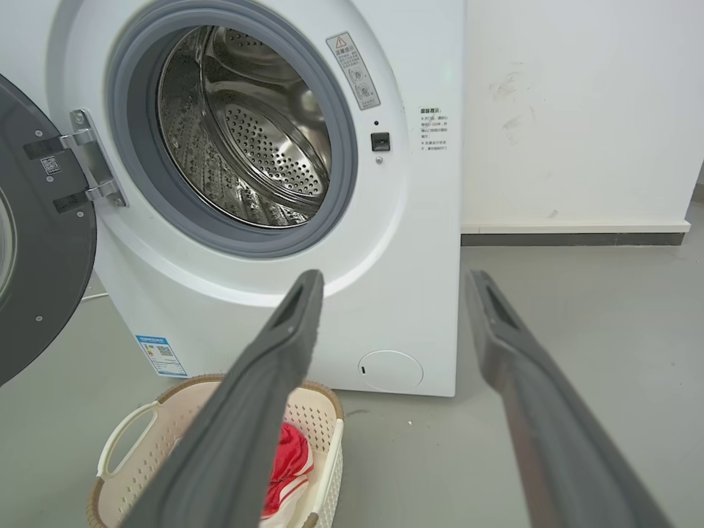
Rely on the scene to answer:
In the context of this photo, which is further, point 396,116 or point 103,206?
point 103,206

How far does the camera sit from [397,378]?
0.649 metres

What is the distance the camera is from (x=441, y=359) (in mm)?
601

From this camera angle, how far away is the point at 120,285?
664 mm

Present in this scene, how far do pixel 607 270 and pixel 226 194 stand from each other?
1006 mm

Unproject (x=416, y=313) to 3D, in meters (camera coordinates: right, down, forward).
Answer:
(0.099, 0.077, 0.555)

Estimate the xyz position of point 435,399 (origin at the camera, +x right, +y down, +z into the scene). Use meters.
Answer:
(0.160, 0.261, 0.688)

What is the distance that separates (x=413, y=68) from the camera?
37.4cm

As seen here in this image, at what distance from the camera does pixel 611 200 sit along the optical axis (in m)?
0.954

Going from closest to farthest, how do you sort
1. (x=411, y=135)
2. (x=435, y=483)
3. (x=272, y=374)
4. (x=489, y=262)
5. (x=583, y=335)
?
(x=272, y=374) → (x=411, y=135) → (x=435, y=483) → (x=583, y=335) → (x=489, y=262)

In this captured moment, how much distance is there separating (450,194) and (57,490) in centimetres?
81.5

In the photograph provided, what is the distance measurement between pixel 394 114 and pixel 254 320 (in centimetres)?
40.8

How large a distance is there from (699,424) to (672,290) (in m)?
0.408

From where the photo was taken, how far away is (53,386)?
2.876 ft

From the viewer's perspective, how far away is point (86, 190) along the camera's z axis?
53.9 cm

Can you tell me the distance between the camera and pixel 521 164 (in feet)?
3.162

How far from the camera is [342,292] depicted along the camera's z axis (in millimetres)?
561

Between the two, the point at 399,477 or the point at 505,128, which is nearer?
the point at 399,477

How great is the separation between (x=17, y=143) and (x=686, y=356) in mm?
1160

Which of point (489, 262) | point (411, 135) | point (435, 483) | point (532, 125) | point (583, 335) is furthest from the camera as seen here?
point (489, 262)

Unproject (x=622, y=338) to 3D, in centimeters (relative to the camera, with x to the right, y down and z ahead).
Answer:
(59.0, 16.3, 73.1)

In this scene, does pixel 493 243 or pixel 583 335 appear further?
pixel 493 243

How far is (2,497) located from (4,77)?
687 mm
